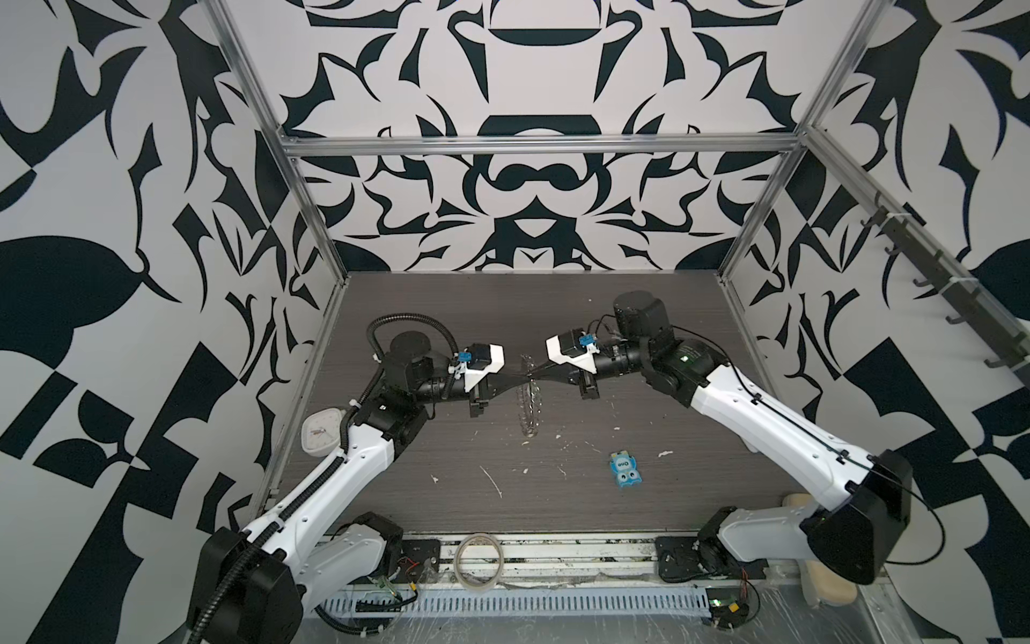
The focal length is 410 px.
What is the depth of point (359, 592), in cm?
72.6
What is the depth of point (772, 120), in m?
0.929
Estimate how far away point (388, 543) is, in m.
0.643
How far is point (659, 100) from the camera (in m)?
0.886
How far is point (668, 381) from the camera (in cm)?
53.4
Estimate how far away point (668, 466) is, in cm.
87.3
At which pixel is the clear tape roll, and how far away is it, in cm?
(475, 587), 71.4 cm
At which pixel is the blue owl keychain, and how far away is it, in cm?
(624, 467), 85.0 cm
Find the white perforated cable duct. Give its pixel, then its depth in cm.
(429, 601), 71.7 cm
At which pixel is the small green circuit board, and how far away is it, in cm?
(724, 604), 72.3 cm
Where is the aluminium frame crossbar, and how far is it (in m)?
(288, 144), 0.928 m
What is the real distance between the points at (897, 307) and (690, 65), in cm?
60.6
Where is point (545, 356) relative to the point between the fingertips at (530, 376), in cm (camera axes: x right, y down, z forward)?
1.8, -4.3, -9.4
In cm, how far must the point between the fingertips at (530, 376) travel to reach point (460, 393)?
11.5
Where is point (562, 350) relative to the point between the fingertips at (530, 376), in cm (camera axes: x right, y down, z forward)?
4.0, -5.2, -10.6
